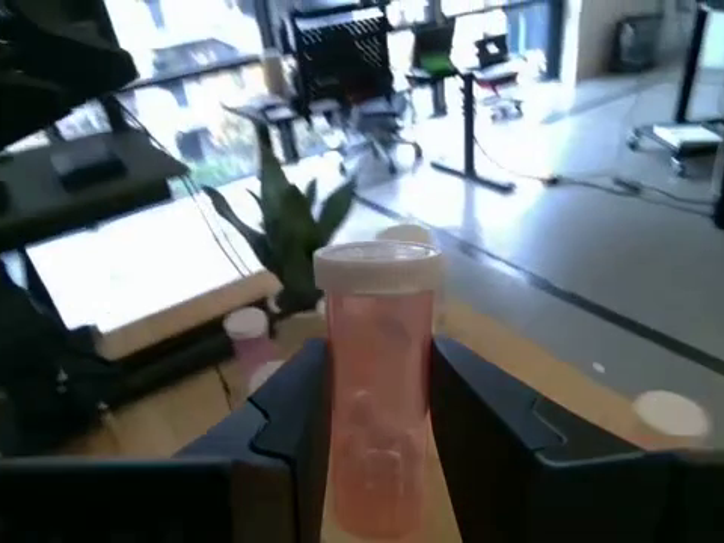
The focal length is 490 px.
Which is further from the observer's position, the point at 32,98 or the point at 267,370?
the point at 267,370

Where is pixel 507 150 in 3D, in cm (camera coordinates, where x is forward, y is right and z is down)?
(373.2, 109.0, -91.3)

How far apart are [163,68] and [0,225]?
2.973 metres

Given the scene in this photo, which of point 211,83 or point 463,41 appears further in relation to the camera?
point 211,83

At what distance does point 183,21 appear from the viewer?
3.205 m

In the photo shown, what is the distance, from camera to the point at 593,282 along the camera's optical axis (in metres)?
2.167

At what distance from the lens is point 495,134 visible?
405.5cm

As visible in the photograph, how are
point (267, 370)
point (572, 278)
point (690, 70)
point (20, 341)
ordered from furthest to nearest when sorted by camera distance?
point (690, 70), point (572, 278), point (20, 341), point (267, 370)

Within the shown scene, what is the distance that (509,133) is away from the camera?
13.287 feet

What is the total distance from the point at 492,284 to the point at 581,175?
1376 millimetres

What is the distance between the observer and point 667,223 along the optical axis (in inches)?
99.64

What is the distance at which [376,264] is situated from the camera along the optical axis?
0.091 meters

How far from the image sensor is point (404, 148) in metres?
3.870

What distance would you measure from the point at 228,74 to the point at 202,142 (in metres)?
0.524

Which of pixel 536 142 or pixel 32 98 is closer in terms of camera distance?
pixel 32 98

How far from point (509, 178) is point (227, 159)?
2.071m

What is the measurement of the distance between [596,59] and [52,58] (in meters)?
5.781

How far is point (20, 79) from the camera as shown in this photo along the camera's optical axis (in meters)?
0.207

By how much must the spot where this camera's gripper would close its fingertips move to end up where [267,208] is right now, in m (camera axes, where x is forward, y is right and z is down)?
(0.443, -0.113, -0.090)

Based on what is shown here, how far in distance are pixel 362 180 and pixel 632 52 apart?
11.292 feet

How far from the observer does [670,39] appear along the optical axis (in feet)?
16.191

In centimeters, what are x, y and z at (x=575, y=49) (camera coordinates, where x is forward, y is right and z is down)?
(487.3, 208.7, -218.3)

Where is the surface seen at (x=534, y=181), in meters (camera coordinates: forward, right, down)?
(3.179, 1.100, -0.574)

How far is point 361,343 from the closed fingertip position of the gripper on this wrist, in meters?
0.016

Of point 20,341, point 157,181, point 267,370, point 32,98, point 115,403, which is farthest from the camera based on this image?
point 157,181

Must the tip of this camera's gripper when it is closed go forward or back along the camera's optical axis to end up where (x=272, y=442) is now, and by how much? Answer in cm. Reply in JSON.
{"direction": "back", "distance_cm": 4.9}

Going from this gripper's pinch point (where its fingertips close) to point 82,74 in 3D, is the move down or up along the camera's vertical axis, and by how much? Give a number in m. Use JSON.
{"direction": "up", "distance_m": 0.107}
